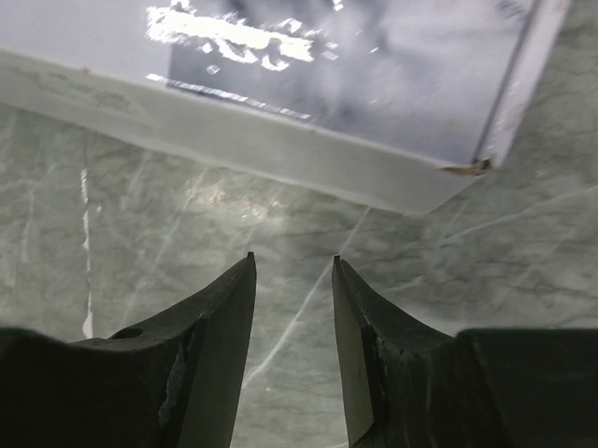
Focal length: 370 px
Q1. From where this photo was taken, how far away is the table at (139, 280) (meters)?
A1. 0.20 m

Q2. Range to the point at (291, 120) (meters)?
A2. 0.10 m

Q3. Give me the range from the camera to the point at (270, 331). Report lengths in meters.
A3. 0.20 m

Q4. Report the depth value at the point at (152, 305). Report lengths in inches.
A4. 8 in

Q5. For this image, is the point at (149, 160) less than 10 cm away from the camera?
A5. no

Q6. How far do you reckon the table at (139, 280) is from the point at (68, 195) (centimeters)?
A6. 6 cm

